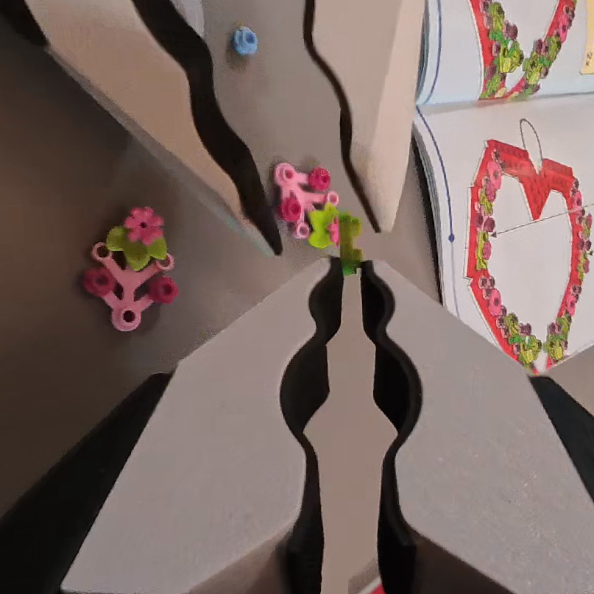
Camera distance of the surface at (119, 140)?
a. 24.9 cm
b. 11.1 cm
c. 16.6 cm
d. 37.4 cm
c. 16.6 cm
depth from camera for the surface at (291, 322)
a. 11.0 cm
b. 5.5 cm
a. 11.0 cm
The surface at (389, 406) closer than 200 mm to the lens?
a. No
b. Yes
b. Yes
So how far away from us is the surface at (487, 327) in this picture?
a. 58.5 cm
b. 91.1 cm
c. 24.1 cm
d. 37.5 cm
c. 24.1 cm
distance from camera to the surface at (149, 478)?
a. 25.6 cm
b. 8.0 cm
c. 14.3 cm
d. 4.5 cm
b. 8.0 cm
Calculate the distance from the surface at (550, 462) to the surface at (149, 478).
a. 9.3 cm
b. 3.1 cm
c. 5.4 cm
c. 5.4 cm
